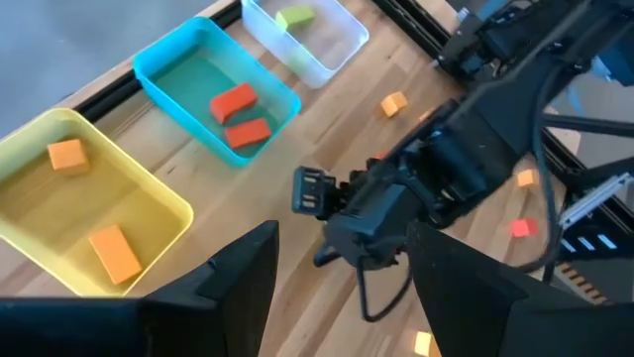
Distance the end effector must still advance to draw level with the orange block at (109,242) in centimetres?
21.1 centimetres
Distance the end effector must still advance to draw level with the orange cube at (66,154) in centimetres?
24.2 centimetres
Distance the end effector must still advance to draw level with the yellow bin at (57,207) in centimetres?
22.9 centimetres
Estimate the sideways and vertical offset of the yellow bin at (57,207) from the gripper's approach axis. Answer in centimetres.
left: 30.6 centimetres; down: 9.5 centimetres
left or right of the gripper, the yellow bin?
left
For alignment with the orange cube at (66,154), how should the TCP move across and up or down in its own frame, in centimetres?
left: 29.0 centimetres; down: 3.6 centimetres
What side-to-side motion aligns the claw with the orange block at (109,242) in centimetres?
left: 24.3 centimetres
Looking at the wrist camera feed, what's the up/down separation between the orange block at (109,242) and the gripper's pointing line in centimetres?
down: 12.8 centimetres
